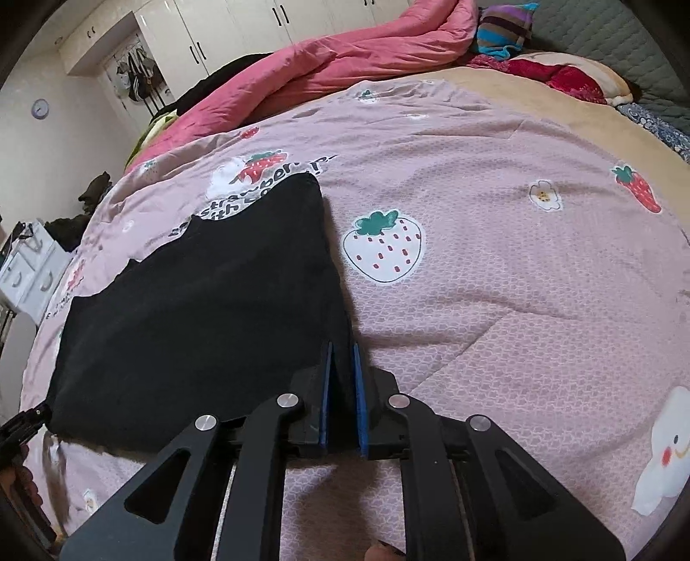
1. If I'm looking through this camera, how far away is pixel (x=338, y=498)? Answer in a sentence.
The depth is 88 millimetres.
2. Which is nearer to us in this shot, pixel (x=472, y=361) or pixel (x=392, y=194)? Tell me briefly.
Going with pixel (x=472, y=361).
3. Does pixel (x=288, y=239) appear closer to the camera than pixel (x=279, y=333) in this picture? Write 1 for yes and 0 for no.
0
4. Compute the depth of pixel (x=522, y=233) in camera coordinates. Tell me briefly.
153 millimetres.
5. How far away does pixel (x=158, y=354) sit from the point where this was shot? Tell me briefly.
Somewhere near 156 millimetres.
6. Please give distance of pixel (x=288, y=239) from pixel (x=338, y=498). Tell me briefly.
Just about 168 millimetres.
